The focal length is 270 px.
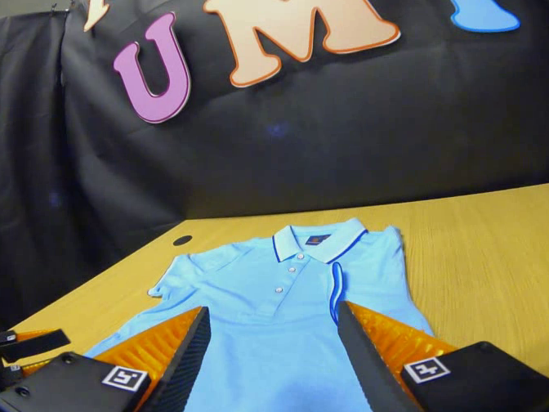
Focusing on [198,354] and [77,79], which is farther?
[77,79]

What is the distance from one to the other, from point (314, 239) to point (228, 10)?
576 millimetres

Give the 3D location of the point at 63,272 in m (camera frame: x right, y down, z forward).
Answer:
(-0.762, 0.284, 0.687)

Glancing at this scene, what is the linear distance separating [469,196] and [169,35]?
0.774m

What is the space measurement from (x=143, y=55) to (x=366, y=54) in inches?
21.57

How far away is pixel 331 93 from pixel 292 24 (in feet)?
0.597

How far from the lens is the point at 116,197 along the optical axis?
2.543 feet

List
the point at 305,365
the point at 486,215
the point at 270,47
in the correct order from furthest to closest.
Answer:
1. the point at 270,47
2. the point at 486,215
3. the point at 305,365

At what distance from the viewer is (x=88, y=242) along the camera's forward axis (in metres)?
0.805

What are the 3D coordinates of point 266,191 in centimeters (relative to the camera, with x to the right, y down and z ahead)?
(-1.8, -3.7, 60.3)

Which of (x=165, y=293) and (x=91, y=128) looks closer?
(x=165, y=293)

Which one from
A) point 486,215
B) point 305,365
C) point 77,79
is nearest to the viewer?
point 305,365

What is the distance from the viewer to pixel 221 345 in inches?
10.14

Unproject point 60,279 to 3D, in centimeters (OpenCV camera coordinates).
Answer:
(-76.8, 31.1, 67.2)

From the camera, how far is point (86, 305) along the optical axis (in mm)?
386

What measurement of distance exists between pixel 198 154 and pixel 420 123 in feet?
1.633

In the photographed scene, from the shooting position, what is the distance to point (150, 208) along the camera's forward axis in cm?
74.4

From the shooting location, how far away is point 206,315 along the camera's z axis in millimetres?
135

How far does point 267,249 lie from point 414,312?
0.978ft

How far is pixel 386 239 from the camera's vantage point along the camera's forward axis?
1.132ft

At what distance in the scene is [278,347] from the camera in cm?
23.9

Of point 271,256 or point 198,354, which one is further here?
point 271,256

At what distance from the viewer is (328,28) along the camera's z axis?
375mm
